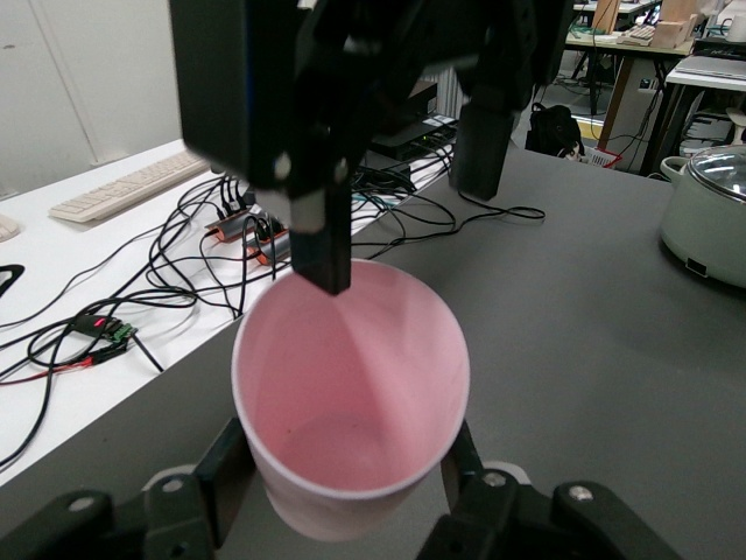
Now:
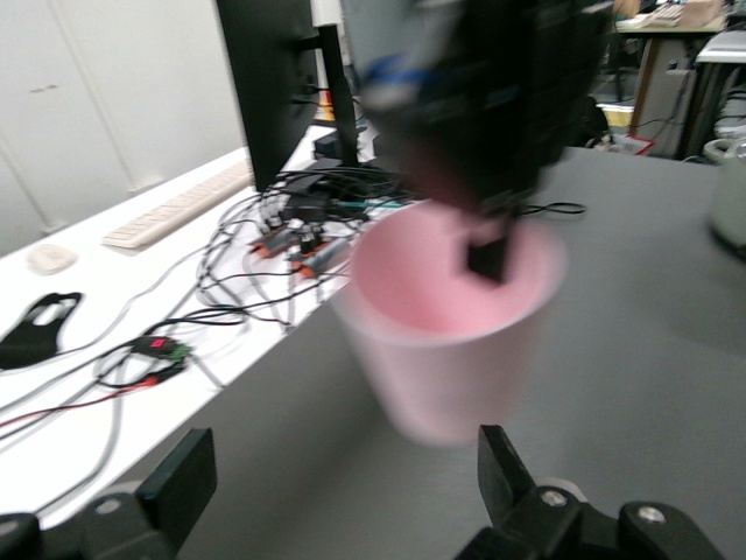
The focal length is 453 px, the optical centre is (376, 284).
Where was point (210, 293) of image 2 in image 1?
[161, 274]
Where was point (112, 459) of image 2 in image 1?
[35, 441]
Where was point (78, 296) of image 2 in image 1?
[17, 269]
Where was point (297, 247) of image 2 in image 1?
[254, 234]
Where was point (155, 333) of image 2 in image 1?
[99, 311]
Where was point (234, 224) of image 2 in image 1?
[194, 205]
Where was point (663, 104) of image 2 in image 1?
[632, 120]
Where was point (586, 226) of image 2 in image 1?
[544, 232]
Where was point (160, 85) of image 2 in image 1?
[130, 57]
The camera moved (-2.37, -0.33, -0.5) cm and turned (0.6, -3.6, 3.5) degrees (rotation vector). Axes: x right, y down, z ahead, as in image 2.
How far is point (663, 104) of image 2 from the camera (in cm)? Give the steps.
In image 1: (632, 120)
Lens distortion: small
Without the rotation = (632, 120) rotated by (-0.6, 3.6, -3.5) degrees = (659, 103)
Shift in x = 659 - 663 = -4 px, too small to triangulate
Depth ≈ 234.1 cm
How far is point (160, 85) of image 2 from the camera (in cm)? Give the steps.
In image 1: (130, 57)
Lens distortion: small
Without the rotation = (130, 57) rotated by (-0.6, 3.6, -3.5) degrees = (154, 84)
Shift in x = 154 - 160 = -6 px, too small to triangulate
Depth ≈ 206.8 cm
